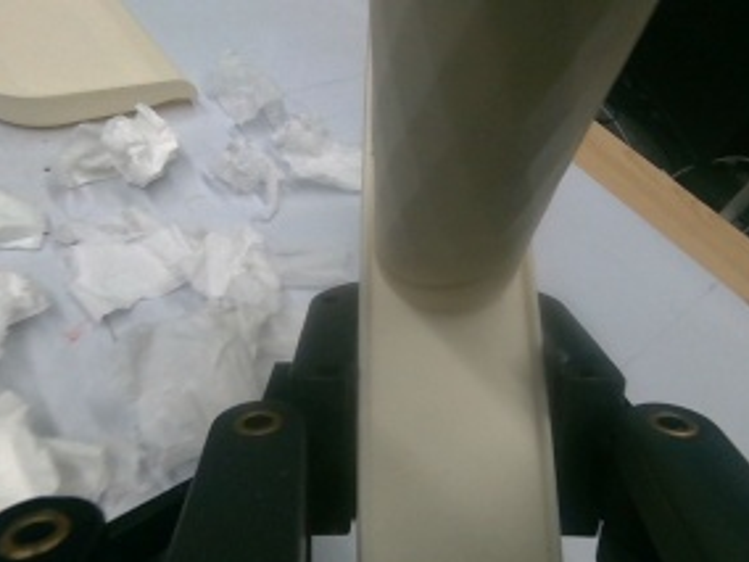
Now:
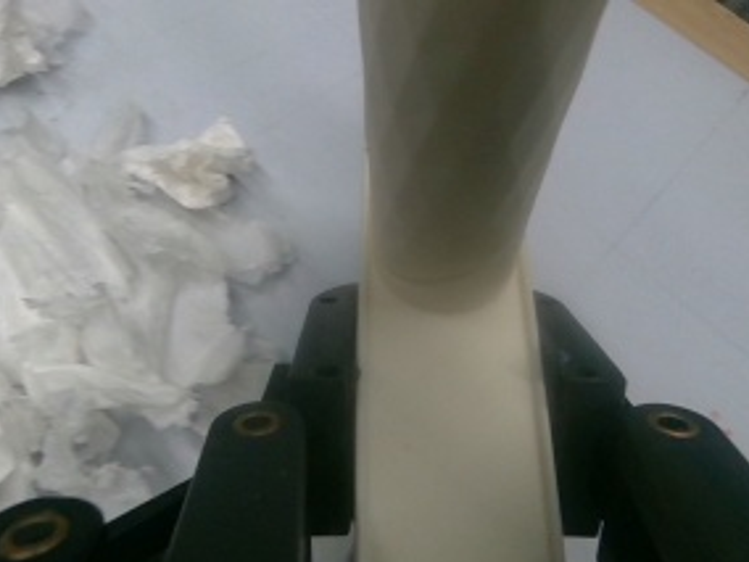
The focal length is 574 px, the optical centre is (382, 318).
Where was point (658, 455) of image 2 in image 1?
on the gripper
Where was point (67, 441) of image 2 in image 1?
hidden
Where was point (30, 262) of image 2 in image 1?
[96, 363]
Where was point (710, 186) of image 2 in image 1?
[671, 364]
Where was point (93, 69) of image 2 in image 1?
[173, 219]
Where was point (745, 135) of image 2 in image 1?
[709, 323]
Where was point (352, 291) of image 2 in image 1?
on the gripper
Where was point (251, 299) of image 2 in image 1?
hidden
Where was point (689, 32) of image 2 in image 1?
[674, 228]
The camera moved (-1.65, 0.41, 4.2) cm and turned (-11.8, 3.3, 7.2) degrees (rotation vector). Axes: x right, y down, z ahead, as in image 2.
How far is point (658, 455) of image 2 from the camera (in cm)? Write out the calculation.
Same point in image 1: it moves with the camera, so can't triangulate
Depth ≈ 6.7 cm
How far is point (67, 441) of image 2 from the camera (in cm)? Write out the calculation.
Same point in image 1: hidden, so can't triangulate
Depth ≈ 14.4 cm
